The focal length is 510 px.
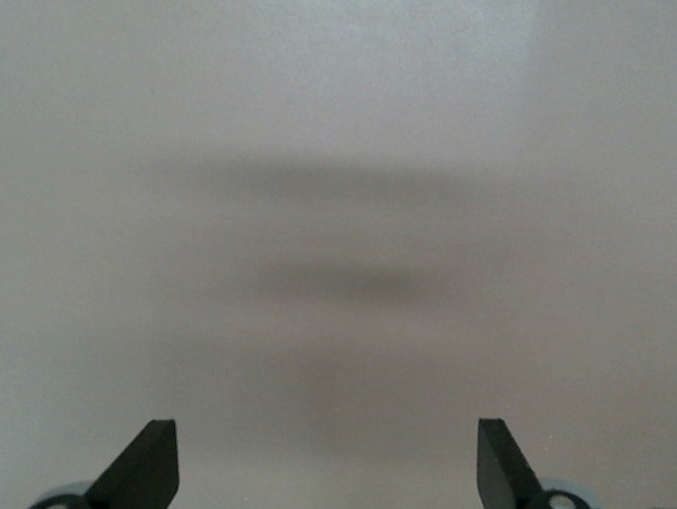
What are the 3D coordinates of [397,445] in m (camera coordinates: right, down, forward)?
(0.063, 0.204, 0.551)

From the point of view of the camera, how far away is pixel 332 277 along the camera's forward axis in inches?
19.31

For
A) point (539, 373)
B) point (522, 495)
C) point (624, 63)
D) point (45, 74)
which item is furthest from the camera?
point (539, 373)

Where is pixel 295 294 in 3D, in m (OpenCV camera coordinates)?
(-0.041, 0.039, 0.498)

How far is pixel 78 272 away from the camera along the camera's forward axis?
50.4cm

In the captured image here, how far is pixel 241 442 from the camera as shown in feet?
1.84

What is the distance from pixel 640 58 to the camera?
40.9cm

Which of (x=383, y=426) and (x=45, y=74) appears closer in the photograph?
(x=45, y=74)

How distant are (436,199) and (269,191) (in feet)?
0.50

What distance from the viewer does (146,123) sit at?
0.45 metres

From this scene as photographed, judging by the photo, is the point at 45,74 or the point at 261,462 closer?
the point at 45,74

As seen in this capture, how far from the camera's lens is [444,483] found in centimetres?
56.5

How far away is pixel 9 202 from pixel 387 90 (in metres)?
0.36

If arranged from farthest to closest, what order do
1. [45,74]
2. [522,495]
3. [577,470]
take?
[577,470] → [45,74] → [522,495]

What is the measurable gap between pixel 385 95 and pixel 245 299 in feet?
0.77

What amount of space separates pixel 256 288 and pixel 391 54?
248 millimetres

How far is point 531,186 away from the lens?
45.1 centimetres

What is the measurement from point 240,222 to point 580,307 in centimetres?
33.6

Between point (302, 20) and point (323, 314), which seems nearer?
point (302, 20)

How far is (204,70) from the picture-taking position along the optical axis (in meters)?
0.43

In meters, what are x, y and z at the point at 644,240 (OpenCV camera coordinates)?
(0.286, -0.013, 0.461)

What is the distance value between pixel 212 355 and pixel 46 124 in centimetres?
26.3

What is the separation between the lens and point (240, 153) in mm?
456
